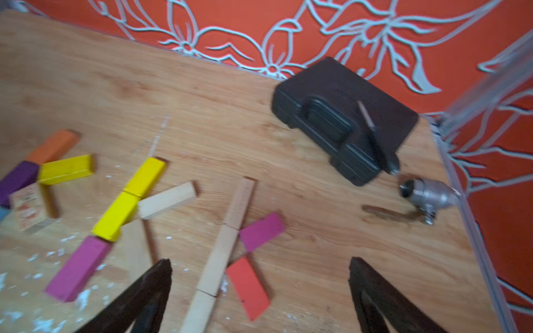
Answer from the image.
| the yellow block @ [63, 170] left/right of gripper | left |
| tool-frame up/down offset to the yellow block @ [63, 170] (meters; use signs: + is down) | 0.048 |
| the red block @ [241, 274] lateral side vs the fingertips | left |
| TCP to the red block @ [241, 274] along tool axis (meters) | 0.090 |
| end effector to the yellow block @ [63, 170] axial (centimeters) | 18.2 |
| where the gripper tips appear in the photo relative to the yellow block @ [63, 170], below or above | below |
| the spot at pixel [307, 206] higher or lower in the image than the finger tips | higher |
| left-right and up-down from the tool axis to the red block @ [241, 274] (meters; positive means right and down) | -0.026, 0.136 |
